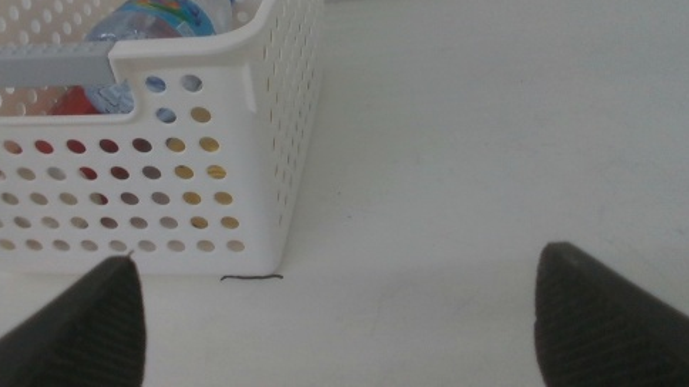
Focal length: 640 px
[INFO] the dustbin at x=269, y=101 separation from fingertips (cm): 17.3
